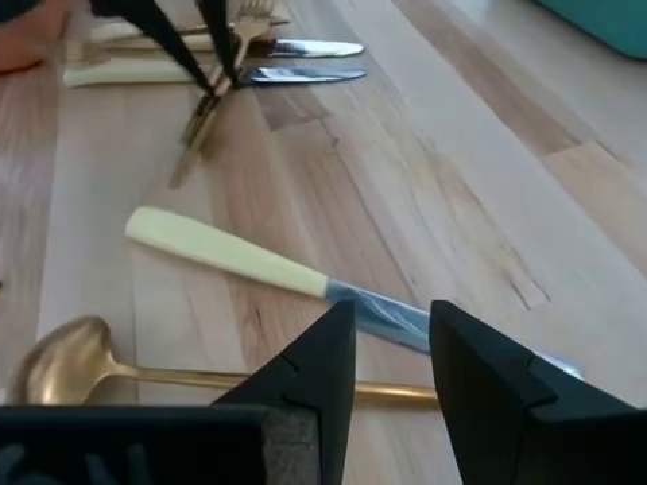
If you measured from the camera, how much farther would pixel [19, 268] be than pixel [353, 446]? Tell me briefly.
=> Around 73 millimeters, I think.
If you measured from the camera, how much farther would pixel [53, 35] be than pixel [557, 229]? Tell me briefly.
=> Around 153 millimeters, I think.
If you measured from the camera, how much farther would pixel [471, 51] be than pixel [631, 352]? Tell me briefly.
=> Around 139 millimeters, I think.
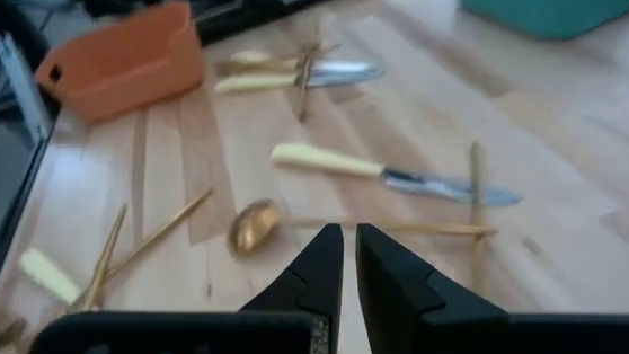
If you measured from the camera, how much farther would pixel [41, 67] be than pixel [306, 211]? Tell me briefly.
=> Around 173 millimeters, I think.
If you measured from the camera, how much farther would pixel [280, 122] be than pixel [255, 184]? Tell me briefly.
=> Around 61 millimeters, I think.
